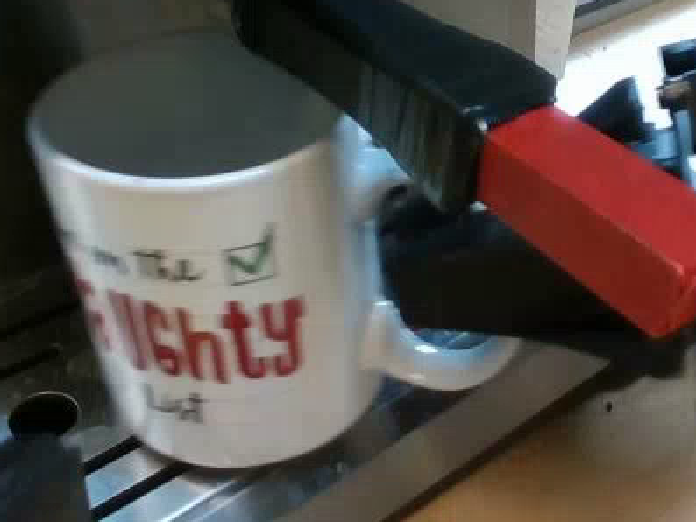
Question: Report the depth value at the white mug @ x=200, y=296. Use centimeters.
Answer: 25.7 centimeters

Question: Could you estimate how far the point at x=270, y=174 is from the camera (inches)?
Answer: 9.5 inches

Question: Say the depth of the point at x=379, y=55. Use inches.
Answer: 7.9 inches

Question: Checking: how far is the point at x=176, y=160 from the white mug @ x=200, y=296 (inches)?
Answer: 1.3 inches

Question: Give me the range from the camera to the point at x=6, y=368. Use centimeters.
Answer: 33.2 centimeters

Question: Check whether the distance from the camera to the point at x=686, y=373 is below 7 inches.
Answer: no

